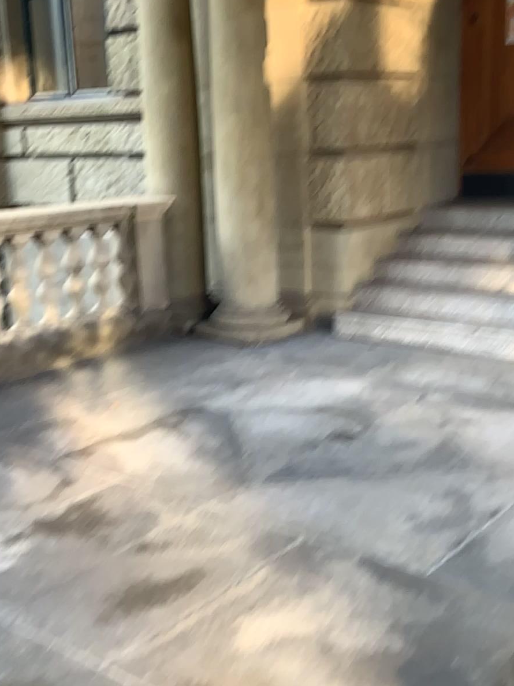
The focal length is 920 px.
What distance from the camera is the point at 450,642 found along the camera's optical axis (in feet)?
8.61

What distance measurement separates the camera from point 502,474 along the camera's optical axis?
3826mm

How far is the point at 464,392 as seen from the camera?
15.8 feet

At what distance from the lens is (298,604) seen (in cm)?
286

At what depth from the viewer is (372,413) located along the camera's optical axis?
4572mm

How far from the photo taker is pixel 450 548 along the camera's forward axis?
3.19m

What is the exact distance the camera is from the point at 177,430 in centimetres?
448

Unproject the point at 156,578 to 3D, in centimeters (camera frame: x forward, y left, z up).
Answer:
(305, 33, -78)

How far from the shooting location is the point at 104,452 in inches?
167

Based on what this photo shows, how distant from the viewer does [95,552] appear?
3248 mm
